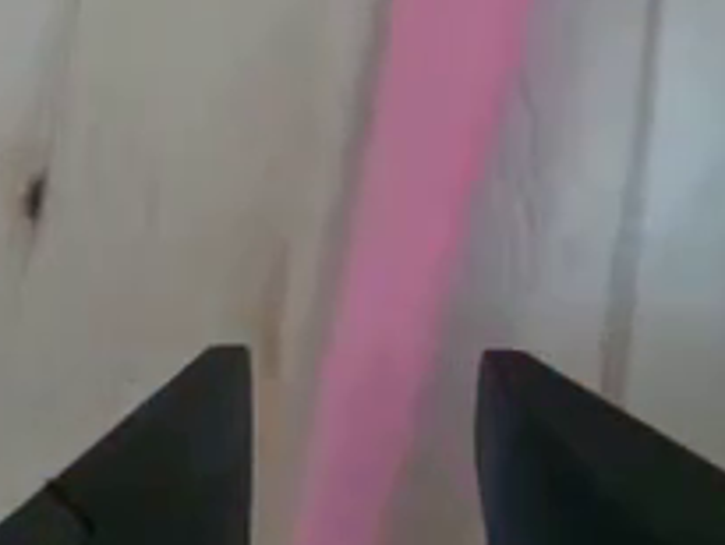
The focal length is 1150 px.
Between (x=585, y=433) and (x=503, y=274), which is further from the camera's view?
(x=503, y=274)

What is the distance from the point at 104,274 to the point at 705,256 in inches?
2.97

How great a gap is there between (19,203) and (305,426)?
0.046 m

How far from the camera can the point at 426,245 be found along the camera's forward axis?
0.144 metres

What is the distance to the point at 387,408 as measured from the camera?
14.3cm

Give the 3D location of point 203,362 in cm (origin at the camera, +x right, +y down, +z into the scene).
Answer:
(-1.4, 0.8, 10.0)

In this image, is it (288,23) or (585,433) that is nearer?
(585,433)

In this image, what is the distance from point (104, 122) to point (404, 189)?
0.039 m

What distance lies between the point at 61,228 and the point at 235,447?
69mm

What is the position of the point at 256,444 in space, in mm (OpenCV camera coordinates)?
(-14, 22, 146)

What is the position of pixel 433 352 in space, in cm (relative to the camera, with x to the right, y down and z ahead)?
(0.8, 1.0, 14.5)

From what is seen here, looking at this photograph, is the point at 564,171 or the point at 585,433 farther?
the point at 564,171

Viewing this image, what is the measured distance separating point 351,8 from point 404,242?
0.100ft

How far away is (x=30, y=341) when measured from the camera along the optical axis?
145mm

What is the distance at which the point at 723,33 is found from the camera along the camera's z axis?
14.7 cm

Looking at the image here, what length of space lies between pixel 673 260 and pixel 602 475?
0.073m

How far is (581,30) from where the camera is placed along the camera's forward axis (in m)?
0.146

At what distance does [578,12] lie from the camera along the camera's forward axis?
0.479ft

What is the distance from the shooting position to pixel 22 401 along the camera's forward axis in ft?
0.476

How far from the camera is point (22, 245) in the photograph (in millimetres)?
145

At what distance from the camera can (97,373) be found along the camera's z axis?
0.477 ft
